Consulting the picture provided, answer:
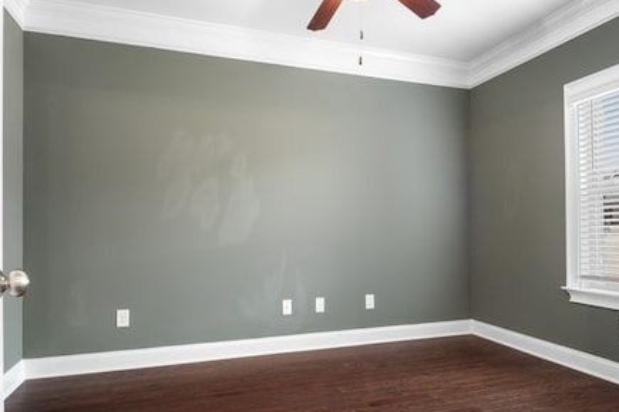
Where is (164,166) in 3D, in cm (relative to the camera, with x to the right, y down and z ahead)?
(-110, -29, 302)

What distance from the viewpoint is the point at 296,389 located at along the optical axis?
8.06 feet

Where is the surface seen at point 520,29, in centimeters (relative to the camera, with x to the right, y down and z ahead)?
(170, -142, 329)

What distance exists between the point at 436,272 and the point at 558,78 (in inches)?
73.6

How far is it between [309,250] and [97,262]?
5.33 feet

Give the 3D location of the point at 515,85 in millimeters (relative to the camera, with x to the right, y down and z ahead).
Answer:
(1774, -1024, 3483)

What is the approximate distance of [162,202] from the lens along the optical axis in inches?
118

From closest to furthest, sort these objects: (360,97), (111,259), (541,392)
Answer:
(541,392)
(111,259)
(360,97)

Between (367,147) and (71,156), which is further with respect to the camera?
(367,147)

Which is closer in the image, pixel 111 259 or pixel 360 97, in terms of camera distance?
pixel 111 259

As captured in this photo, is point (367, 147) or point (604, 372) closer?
point (604, 372)

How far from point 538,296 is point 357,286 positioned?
1453mm

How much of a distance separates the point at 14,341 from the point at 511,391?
10.5ft

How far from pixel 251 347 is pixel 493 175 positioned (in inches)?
104

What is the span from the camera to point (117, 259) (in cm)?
288

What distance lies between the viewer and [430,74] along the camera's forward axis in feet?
12.7

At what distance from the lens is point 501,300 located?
138 inches

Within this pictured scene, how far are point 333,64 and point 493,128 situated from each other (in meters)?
1.57

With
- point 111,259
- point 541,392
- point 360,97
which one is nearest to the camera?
point 541,392

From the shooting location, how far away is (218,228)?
10.3 feet

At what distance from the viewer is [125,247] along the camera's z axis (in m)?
2.90

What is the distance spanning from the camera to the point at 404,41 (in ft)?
11.5

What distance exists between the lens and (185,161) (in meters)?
3.07
